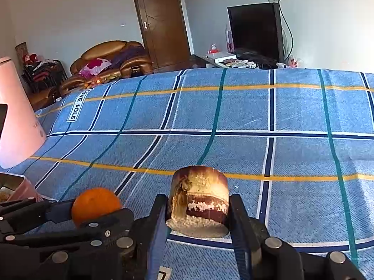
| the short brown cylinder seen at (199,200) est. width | 30 millimetres |
